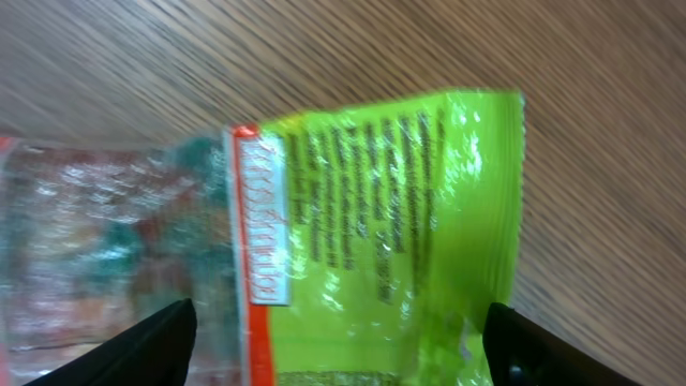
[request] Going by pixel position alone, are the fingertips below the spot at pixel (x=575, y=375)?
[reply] No.
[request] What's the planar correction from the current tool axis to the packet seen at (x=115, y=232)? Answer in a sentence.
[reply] 78 mm left and 8 mm up should do it.
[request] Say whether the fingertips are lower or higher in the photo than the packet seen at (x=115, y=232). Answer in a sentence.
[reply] The fingertips are lower in the photo.
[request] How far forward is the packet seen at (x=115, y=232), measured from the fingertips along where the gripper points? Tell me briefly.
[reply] Around 31 mm forward.
